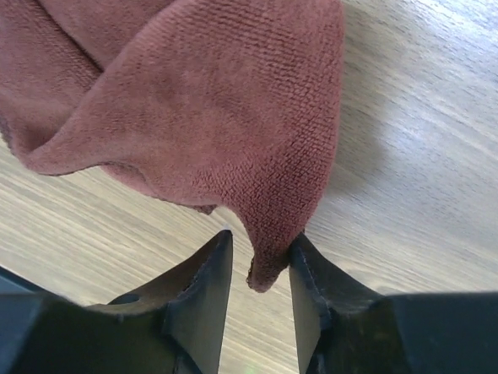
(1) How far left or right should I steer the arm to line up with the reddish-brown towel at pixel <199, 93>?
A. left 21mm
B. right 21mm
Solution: A
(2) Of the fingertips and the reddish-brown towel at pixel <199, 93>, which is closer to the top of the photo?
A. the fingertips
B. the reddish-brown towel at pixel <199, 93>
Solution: B
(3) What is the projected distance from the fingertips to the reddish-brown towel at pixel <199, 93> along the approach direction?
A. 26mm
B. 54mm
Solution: A
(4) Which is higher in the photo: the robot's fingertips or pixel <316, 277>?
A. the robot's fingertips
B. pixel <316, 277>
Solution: A
